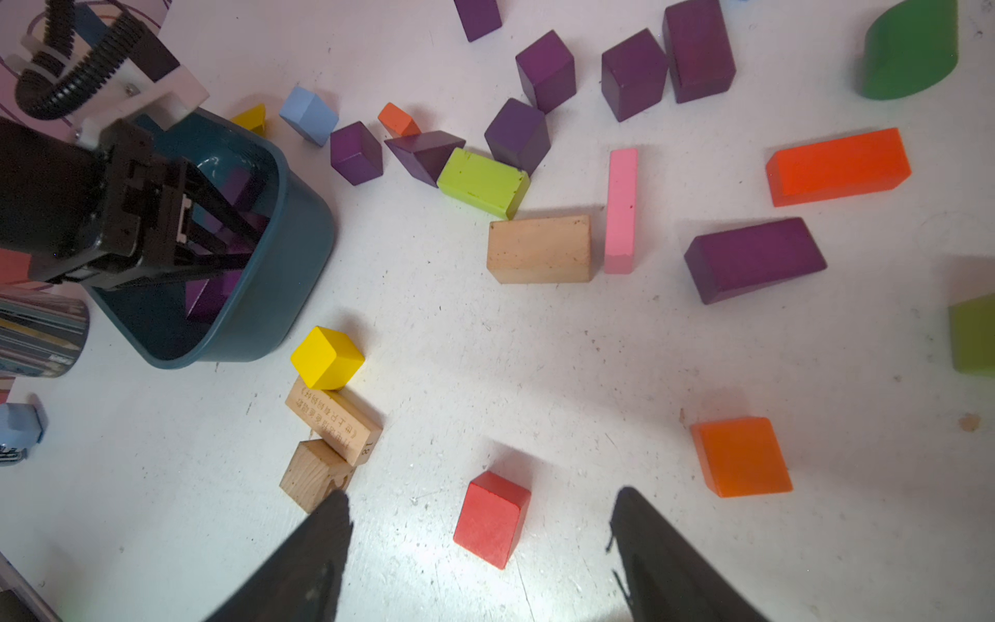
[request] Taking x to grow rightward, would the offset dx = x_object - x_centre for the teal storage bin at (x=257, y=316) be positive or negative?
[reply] negative
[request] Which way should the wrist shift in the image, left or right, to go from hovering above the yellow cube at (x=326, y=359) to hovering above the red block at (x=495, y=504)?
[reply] right
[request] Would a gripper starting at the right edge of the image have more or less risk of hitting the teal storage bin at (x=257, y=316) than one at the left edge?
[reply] less
